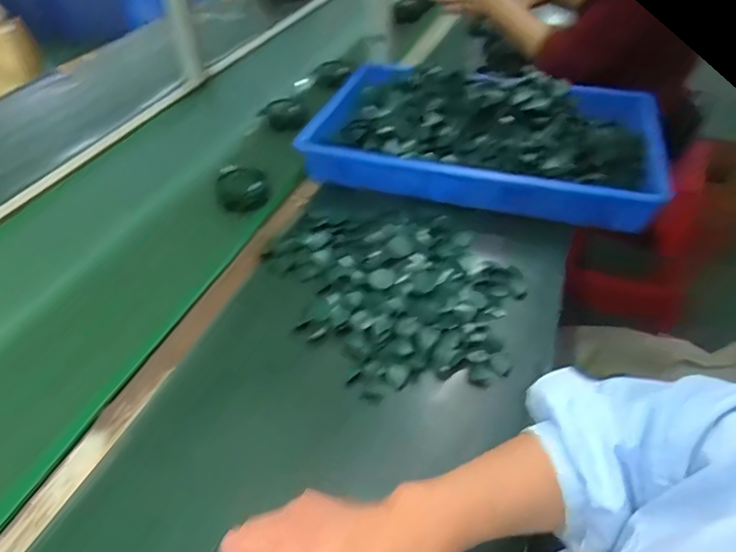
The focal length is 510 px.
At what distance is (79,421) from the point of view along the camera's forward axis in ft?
3.566

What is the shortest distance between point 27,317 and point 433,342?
2.890ft

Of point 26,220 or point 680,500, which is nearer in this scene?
point 680,500

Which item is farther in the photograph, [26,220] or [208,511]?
[26,220]

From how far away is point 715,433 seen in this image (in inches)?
12.52

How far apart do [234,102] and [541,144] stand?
0.766 metres

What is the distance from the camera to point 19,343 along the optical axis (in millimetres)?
1031

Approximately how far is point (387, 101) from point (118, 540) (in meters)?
0.862

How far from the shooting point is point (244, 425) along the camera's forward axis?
551mm

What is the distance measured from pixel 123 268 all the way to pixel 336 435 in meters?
0.729

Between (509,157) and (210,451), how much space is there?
0.586m

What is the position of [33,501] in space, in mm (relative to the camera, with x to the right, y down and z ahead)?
(-312, 210, 477)

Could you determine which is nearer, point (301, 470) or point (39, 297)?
point (301, 470)

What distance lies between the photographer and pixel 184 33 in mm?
1093

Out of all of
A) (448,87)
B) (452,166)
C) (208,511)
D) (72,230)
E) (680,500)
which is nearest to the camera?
(680,500)

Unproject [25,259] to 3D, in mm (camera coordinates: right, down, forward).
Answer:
(-677, -32, 1011)

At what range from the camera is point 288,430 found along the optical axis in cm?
55.4

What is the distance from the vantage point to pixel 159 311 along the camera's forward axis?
1.114 m

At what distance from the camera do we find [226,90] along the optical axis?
1224 millimetres

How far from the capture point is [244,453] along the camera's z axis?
0.550 metres

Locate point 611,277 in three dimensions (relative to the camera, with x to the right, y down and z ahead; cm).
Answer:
(72.1, 0.5, 151.4)

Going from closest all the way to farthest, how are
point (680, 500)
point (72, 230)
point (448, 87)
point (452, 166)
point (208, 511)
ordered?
point (680, 500)
point (208, 511)
point (452, 166)
point (448, 87)
point (72, 230)

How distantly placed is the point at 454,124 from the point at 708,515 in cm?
70.0
